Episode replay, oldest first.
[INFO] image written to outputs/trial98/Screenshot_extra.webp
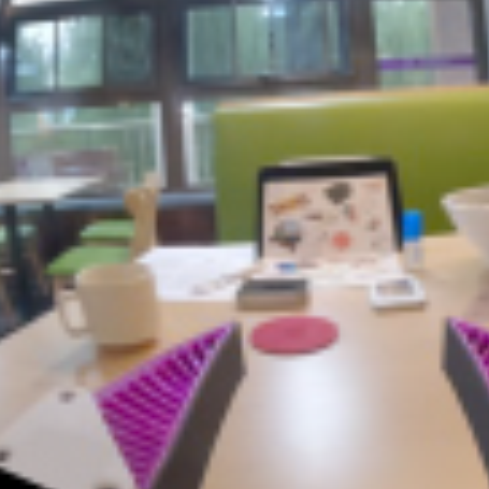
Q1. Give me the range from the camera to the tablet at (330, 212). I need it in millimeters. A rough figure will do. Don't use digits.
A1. Seven hundred eighty-seven millimetres

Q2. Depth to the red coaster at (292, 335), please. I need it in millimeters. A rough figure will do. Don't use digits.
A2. Four hundred sixty-nine millimetres

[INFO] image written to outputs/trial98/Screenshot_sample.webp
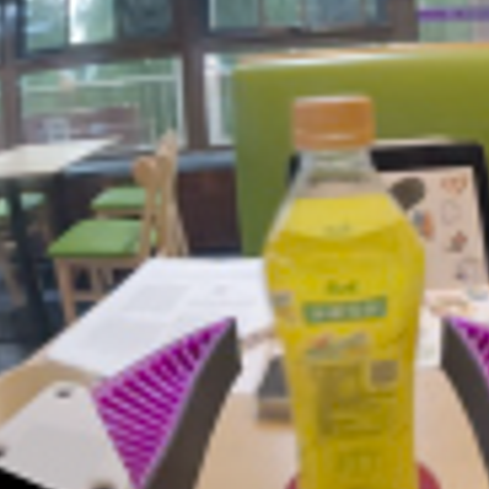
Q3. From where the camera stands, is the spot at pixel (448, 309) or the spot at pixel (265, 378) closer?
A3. The spot at pixel (265, 378)

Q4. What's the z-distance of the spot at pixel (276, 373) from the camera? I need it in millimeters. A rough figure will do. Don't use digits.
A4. Three hundred eighty-nine millimetres

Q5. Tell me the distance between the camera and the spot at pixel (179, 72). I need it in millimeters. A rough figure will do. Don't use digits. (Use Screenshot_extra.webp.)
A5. Two thousand six hundred seventy-six millimetres

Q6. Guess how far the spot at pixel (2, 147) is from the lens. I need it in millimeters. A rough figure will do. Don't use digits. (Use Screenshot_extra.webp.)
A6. Two thousand eight hundred forty-four millimetres

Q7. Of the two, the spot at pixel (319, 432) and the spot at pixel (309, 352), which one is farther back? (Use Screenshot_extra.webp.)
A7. The spot at pixel (309, 352)

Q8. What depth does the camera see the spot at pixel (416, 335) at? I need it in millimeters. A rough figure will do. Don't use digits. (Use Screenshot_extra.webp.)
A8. Four hundred thirty-two millimetres

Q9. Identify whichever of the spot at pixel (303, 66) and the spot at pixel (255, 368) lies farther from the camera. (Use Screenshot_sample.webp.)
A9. The spot at pixel (303, 66)

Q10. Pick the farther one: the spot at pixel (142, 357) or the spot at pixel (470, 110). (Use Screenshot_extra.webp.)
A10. The spot at pixel (470, 110)

